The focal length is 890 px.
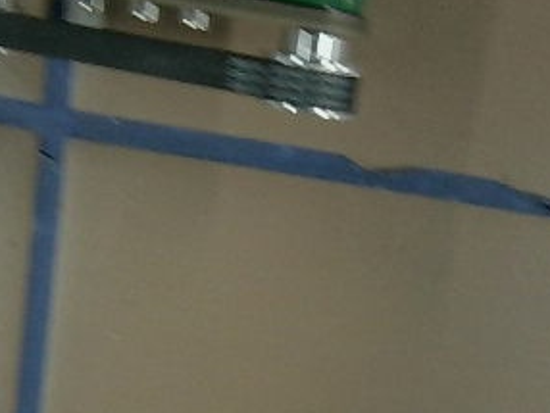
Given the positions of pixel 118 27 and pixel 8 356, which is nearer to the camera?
pixel 118 27

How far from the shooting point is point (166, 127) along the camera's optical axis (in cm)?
31.4

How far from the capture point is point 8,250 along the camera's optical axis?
324 millimetres

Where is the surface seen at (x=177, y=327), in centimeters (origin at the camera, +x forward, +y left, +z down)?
(32.7, 3.6, 4.5)

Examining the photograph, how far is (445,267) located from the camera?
0.319m

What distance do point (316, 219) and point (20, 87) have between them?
11.4 centimetres

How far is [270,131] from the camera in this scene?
313 mm

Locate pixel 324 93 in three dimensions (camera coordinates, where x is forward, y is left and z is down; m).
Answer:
(0.267, -0.015, -0.034)

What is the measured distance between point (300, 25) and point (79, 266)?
12.5 centimetres

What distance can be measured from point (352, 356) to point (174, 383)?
0.068 meters

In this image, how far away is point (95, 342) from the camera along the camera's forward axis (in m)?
0.329

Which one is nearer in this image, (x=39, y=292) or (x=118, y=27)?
(x=118, y=27)

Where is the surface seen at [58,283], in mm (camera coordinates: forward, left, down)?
(326, 79, 28)

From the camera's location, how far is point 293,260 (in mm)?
321

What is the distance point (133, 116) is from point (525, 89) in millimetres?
136

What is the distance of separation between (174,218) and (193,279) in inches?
0.93

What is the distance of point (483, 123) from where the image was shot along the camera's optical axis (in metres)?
0.310

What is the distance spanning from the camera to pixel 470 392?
0.328 meters

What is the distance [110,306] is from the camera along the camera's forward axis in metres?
0.326

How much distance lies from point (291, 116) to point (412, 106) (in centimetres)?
4.2

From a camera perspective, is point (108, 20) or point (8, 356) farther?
point (8, 356)
